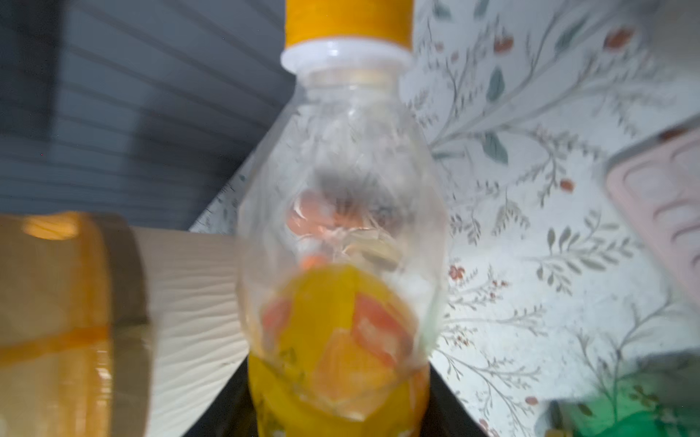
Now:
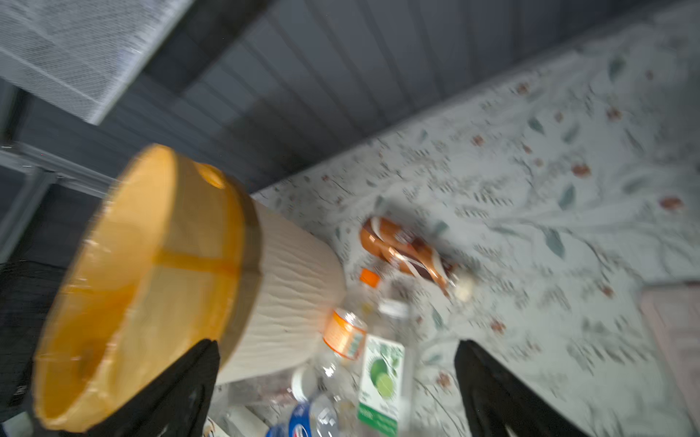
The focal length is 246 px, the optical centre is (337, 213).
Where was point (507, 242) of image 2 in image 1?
[444, 168]
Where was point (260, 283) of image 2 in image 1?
[155, 330]
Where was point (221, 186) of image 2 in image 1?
[71, 234]
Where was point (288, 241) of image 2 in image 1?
[197, 263]
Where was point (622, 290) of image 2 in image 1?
[583, 177]
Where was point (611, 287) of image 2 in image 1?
[570, 177]
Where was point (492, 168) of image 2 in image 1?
[409, 86]
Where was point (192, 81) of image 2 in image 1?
[50, 119]
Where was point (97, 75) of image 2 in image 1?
out of view
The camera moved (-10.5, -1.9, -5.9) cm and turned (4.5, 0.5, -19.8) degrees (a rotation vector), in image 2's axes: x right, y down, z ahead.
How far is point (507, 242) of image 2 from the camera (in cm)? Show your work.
Match in image 1: (444, 168)
Lens distortion: small
Without the rotation = (444, 168) rotated by (-4.5, -0.5, 19.8) degrees = (446, 225)
Parallax in x = 446 - 507 = -61 px
Pixels from centre = 446 - 337 = 109 px
Depth = (focal length * move right - pixels from centre * move ahead) / parallax = (246 * (-10.5) - 109 * (-5.9)) / (-61) = (-2583 - (-643.1)) / (-61) = -1939.9 / (-61) = 31.8 cm
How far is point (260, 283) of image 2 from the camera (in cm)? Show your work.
Match in image 1: (155, 330)
Lens distortion: small
Without the rotation = (155, 330) rotated by (-4.5, -0.5, 19.8) degrees = (113, 282)
Parallax in x = 113 - 260 = -147 px
Pixels from centre = 113 - 337 = -224 px
Depth = (focal length * move right - pixels from centre * move ahead) / parallax = (246 * (-10.5) - (-224) * (-5.9)) / (-147) = (-2583 - 1321.6) / (-147) = -3904.6 / (-147) = 26.6 cm
